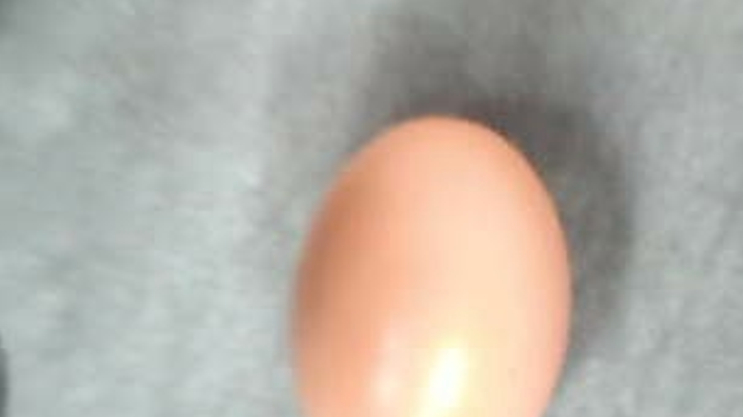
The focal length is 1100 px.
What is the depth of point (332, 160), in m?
0.200
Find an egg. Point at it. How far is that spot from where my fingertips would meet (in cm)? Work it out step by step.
Where the fingertips would meet: at (408, 362), depth ≈ 13.4 cm
Egg: at (430, 300), depth ≈ 15.8 cm
Ahead = object depth − fingertip depth = 15.8 − 13.4 = 2.4 cm
Right of the fingertips ≈ 0.3 cm
Down from the fingertips ≈ -0.4 cm
Distance = √(ahead² + right² + down²) = √(2.4² + 0.3² + (-0.4)²) = 2.5 cm
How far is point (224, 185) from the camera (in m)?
0.201
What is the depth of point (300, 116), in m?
0.202
